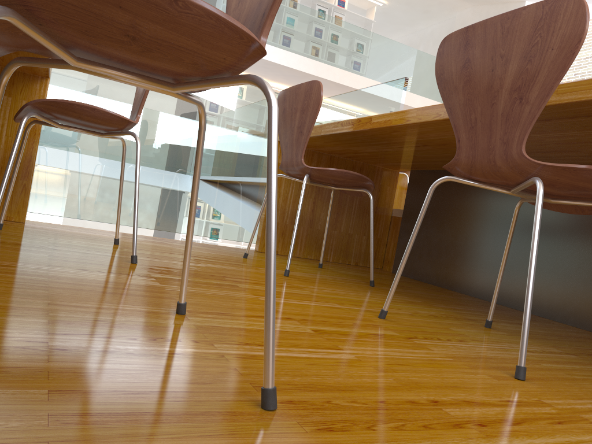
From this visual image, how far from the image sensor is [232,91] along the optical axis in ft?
8.03

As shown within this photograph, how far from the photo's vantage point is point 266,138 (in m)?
2.56

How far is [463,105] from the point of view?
114cm

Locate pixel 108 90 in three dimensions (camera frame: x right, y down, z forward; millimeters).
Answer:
(-793, -556, 2168)

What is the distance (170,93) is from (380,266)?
7.58 ft

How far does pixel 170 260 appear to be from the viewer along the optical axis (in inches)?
64.3

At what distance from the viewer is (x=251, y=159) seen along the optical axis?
2.53 m

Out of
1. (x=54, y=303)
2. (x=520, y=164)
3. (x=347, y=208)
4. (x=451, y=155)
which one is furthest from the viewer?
(x=347, y=208)

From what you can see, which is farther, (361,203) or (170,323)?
(361,203)

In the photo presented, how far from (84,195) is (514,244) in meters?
1.79

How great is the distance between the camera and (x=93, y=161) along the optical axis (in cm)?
217

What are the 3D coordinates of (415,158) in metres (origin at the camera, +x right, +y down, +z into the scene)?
(0.54, -0.28, 2.30)

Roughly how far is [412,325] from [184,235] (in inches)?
302

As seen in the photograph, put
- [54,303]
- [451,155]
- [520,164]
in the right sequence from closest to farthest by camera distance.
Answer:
[54,303] < [520,164] < [451,155]

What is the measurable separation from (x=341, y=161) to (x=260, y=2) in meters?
2.03

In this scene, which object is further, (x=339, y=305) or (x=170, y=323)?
(x=339, y=305)

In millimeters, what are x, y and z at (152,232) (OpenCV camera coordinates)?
(-3389, 253, 12142)

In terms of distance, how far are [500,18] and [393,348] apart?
697 mm

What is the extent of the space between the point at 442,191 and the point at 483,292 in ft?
1.81

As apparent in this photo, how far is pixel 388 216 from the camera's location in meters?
2.86

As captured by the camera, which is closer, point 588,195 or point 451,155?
point 588,195

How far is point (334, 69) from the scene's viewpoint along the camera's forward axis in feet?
25.7

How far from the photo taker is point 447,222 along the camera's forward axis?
7.94 feet
